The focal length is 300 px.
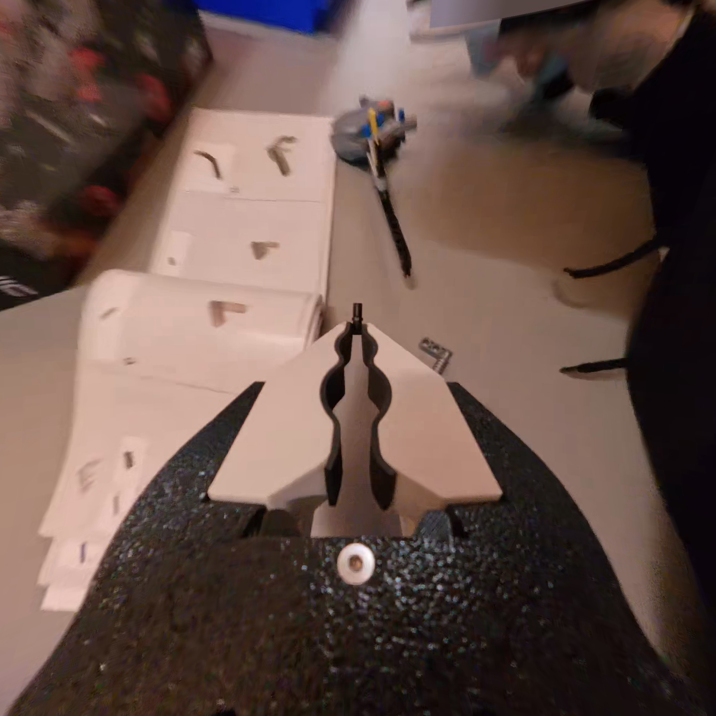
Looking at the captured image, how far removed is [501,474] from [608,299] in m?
0.237

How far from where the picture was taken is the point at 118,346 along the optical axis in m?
0.170

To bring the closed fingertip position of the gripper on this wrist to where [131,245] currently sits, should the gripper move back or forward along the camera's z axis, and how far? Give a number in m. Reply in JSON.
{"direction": "forward", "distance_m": 0.071}

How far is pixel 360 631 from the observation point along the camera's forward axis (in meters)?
0.043

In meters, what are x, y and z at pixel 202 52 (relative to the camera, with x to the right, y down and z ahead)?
(-0.142, -0.279, 0.274)

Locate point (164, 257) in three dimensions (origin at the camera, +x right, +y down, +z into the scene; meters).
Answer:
(-0.142, -0.074, 0.220)

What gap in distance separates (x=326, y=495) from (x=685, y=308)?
0.266 meters

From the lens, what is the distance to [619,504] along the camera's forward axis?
0.185 metres

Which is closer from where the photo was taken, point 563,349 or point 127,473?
point 127,473

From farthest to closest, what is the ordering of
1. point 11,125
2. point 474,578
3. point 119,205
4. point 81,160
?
point 119,205, point 81,160, point 11,125, point 474,578

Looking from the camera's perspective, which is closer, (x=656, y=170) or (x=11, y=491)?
(x=11, y=491)

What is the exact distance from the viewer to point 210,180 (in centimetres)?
24.5

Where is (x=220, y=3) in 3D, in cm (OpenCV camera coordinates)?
(-13.9, -35.8, 30.4)

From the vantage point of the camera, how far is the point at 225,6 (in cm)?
30.5

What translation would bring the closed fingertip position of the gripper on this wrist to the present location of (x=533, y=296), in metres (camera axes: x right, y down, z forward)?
(0.133, -0.032, 0.075)

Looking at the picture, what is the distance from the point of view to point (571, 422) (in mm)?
200

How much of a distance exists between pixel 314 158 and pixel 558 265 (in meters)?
0.220

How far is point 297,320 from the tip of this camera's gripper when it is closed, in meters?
0.042

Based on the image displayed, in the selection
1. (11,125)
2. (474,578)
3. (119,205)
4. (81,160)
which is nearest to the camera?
(474,578)

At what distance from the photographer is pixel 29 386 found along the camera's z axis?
0.622ft

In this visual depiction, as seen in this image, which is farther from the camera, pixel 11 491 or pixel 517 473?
pixel 11 491

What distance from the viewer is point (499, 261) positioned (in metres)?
0.236

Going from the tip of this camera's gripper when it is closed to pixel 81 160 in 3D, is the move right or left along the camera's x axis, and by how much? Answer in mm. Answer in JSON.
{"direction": "left", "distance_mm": 181}

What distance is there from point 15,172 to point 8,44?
0.058 m

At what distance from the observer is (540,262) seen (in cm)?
23.7

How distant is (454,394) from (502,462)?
2.5 cm

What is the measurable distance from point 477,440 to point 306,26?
1.408 feet
